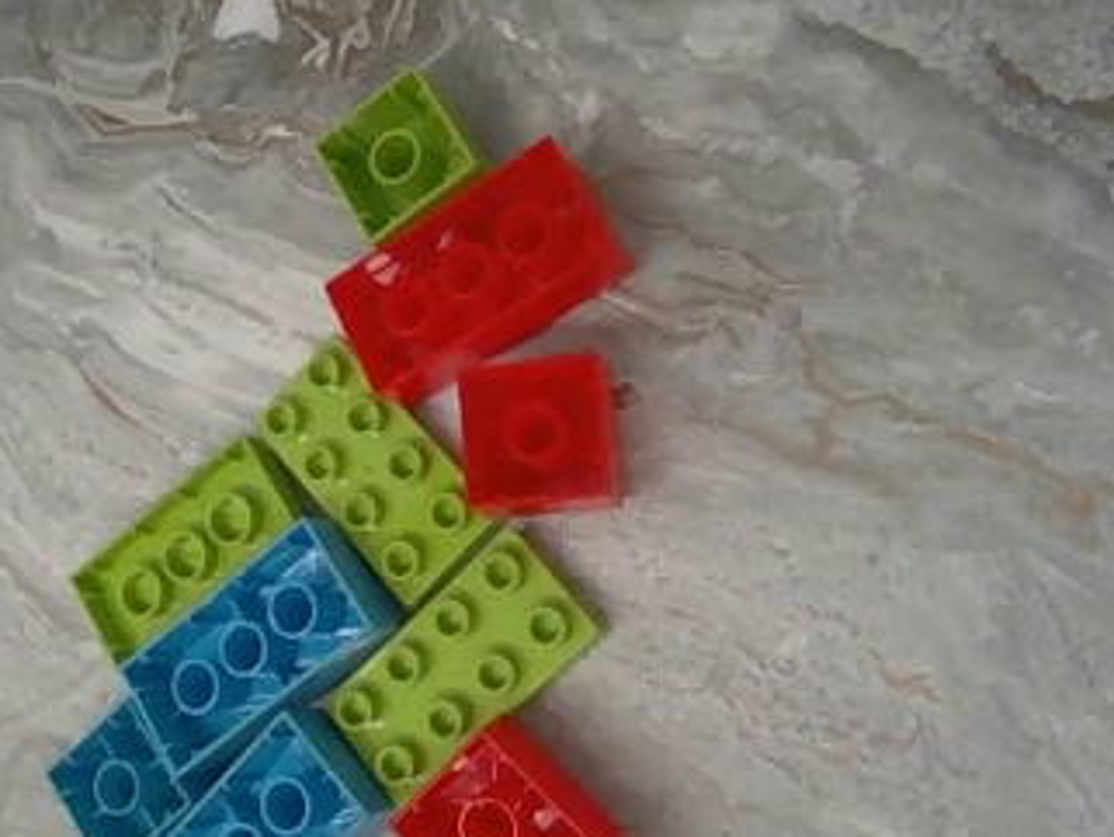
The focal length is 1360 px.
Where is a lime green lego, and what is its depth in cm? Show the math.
Position in the image: (501, 630)
Opposite edges: (359, 750), (558, 576)
Size in the image = √((558 - 359)² + (750 - 576)²) = 264 px
Real size ≈ 6.3 cm
Depth = focal length × real size / size in the image = 1360 × 6.3 / 264 = 32.5 cm
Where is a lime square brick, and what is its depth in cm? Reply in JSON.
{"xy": [237, 505], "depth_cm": 34.4}
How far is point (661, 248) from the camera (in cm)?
31.1
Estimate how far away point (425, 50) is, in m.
0.345
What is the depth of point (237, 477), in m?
0.345
